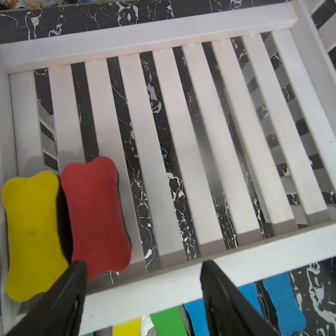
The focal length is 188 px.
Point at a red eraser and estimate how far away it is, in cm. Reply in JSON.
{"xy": [96, 215], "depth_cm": 12.1}
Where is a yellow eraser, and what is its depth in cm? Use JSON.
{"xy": [32, 232], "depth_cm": 11.7}
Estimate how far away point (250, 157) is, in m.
0.155
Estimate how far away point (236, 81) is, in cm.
16.9
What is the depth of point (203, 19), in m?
0.174
